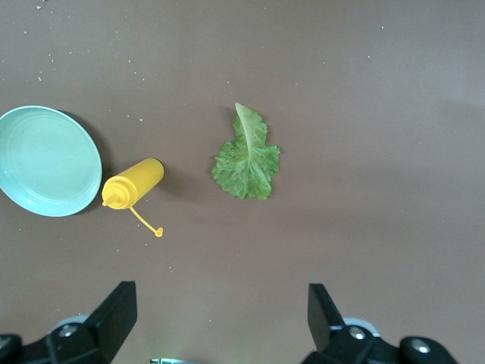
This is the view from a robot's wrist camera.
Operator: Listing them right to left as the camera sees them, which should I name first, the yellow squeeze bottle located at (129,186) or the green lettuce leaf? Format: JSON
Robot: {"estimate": "the green lettuce leaf"}
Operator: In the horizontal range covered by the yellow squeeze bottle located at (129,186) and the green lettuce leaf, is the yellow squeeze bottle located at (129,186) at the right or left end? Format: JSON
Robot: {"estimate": "left"}
